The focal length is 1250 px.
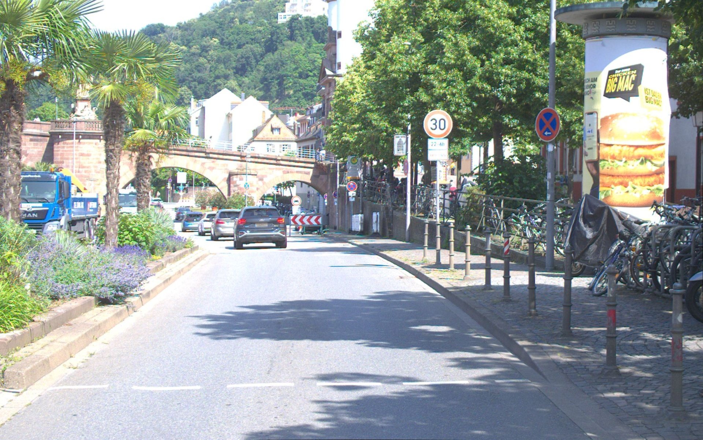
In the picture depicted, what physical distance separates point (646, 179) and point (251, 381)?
1173 cm

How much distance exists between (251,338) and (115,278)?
3.31m

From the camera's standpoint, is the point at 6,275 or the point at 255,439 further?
the point at 6,275

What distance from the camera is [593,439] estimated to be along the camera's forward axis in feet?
25.6

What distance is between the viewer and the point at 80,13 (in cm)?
1540

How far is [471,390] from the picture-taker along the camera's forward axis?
9.73m

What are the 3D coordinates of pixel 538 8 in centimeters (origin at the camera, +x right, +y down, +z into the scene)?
(506, -550, 3360)

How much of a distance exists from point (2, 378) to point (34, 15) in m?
6.08

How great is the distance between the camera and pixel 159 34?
76.7 feet

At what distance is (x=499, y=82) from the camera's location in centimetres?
3448

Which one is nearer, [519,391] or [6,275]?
[519,391]

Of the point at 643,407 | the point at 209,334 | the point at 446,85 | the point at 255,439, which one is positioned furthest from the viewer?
the point at 446,85

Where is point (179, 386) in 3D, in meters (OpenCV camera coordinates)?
(-1.38, 1.38, 10.21)

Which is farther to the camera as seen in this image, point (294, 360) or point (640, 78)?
point (640, 78)

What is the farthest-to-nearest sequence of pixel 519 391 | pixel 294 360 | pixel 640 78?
pixel 640 78, pixel 294 360, pixel 519 391

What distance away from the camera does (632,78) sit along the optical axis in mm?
20442

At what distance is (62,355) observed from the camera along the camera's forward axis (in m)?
11.2

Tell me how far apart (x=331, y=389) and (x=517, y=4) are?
939 inches

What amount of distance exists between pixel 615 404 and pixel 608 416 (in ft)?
1.46

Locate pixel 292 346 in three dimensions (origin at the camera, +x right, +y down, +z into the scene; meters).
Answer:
(-0.58, 1.32, 12.76)

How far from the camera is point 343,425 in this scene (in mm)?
8338

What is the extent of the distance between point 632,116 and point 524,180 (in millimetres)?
14404

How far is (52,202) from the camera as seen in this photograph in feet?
160
